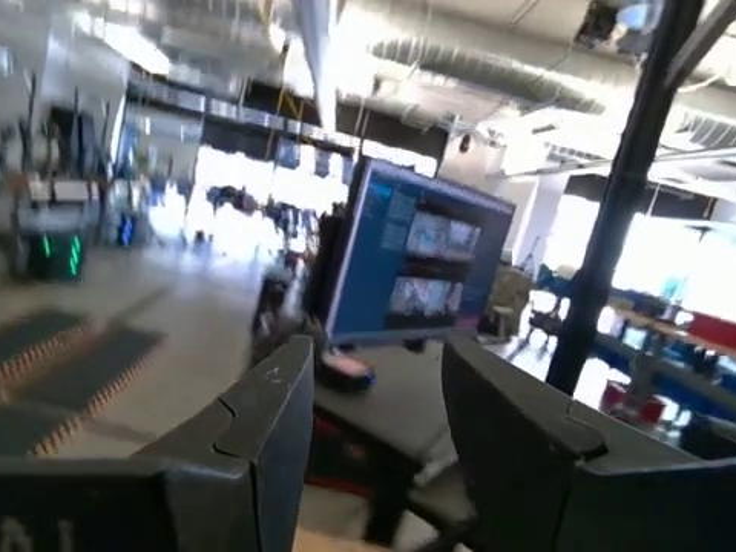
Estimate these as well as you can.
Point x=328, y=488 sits 252 cm from the camera.
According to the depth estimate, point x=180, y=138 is 568 cm from the camera.
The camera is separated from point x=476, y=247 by 143 cm.
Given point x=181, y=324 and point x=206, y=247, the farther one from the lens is point x=206, y=247.
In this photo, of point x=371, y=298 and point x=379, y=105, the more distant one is point x=379, y=105.
